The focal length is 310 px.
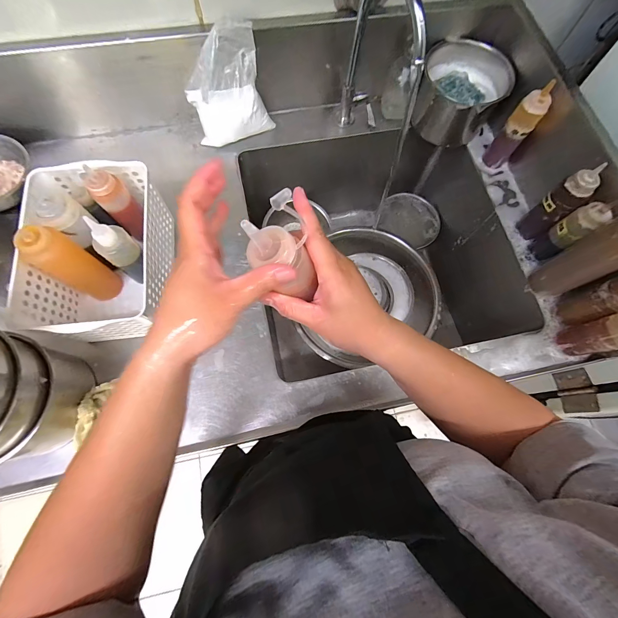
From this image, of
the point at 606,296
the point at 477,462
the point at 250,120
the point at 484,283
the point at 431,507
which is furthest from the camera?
the point at 484,283

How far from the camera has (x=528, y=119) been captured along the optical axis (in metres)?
0.566

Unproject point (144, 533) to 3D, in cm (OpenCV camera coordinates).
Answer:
(-13.3, 18.1, 24.9)

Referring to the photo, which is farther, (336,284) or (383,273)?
(383,273)

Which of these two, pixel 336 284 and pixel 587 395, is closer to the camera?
pixel 336 284

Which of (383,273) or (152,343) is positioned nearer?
(152,343)

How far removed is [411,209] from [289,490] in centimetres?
80.4

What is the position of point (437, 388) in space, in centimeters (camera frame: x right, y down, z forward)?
(12.2, 7.5, 29.3)

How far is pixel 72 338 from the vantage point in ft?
1.667

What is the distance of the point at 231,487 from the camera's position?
433mm

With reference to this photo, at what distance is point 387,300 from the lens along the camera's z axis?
771 millimetres

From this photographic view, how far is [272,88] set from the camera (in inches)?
26.82

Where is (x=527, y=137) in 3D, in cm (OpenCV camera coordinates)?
(43.3, -34.0, 61.0)

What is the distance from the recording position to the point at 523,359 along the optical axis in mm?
548

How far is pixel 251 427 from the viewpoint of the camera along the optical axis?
51.0cm

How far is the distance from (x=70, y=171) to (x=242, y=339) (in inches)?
14.88

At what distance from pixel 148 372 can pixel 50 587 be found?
151mm

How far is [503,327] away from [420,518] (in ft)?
2.025

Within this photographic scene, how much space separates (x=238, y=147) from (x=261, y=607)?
0.730 meters

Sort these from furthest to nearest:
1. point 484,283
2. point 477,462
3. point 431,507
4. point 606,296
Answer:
point 484,283
point 606,296
point 477,462
point 431,507

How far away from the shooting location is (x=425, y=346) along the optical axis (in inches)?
11.79

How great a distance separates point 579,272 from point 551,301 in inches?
3.14

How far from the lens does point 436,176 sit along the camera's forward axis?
2.708 ft
